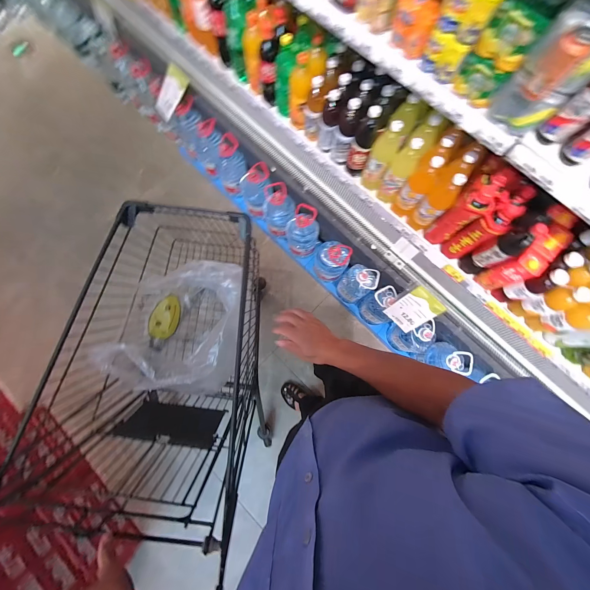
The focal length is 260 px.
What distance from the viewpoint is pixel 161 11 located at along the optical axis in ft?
3.779

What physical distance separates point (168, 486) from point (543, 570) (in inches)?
24.60

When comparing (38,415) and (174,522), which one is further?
(38,415)

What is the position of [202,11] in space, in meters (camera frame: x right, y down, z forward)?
(-0.360, -1.104, 1.019)

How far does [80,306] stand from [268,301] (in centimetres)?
87.6

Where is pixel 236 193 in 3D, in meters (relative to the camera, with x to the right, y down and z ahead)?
(-0.320, -0.552, 1.424)

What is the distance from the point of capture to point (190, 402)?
874 mm

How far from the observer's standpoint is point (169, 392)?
89.5 cm

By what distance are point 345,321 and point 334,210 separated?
568mm

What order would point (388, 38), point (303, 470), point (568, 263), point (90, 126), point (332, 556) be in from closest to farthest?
point (332, 556) → point (303, 470) → point (388, 38) → point (568, 263) → point (90, 126)

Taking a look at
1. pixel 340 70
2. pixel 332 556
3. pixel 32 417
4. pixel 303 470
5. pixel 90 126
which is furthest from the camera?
pixel 90 126

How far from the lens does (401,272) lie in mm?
1110

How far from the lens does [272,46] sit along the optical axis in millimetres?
928

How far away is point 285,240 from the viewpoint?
139.4cm

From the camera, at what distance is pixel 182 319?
3.103 feet

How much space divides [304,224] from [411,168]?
45.2 centimetres

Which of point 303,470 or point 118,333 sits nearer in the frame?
point 303,470

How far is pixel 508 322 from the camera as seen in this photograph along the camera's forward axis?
1003mm

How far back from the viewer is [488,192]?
31.13 inches

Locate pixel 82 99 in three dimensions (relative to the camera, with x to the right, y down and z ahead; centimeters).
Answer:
(-118.3, -108.9, 145.3)

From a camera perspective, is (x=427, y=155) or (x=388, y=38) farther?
(x=427, y=155)

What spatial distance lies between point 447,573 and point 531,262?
0.938 m

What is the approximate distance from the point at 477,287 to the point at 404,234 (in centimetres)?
34.6
